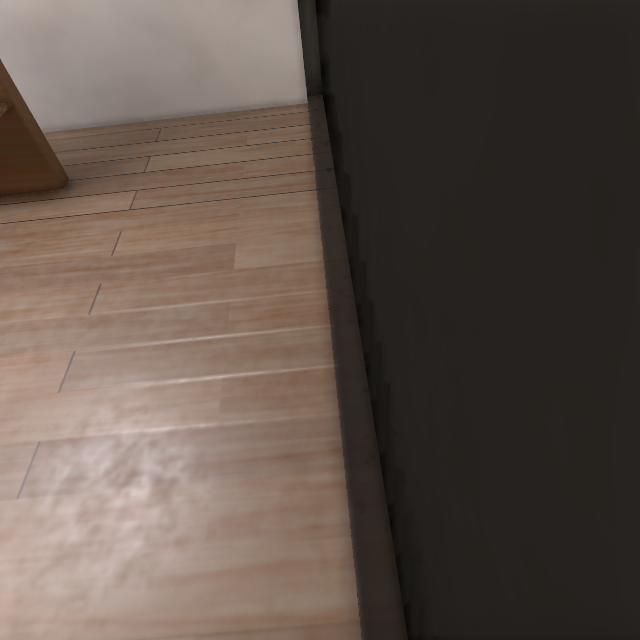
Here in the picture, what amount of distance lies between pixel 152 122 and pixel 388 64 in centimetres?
218.0

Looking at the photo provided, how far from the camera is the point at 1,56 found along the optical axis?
1.990m

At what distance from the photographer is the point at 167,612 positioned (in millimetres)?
816

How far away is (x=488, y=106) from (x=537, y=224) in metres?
0.069

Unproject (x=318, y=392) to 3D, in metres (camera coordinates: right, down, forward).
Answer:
(-0.004, 0.184, 1.101)

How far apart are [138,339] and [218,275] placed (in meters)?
0.322

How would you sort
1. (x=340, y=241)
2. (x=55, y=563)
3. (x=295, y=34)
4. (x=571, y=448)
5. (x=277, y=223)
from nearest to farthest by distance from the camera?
(x=571, y=448)
(x=55, y=563)
(x=340, y=241)
(x=277, y=223)
(x=295, y=34)

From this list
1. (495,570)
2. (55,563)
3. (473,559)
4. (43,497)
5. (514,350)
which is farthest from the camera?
(43,497)

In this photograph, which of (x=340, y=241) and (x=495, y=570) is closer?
(x=495, y=570)

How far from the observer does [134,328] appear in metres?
1.298

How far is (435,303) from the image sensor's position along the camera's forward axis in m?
0.326

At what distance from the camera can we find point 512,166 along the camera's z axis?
17.6 cm

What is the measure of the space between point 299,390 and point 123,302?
0.672 meters

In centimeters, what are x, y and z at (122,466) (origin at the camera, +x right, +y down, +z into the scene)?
(-46.1, 34.2, 101.4)

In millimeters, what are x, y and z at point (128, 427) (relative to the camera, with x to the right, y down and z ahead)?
(-476, 267, 1081)

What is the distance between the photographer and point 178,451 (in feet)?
3.370

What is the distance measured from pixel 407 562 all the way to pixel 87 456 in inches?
31.02

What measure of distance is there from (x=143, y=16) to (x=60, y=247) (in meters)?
1.127

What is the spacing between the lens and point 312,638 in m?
0.772

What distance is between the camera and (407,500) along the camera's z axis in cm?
58.8

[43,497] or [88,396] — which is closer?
[43,497]

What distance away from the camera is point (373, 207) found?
63.6 cm

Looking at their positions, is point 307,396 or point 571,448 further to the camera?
point 307,396
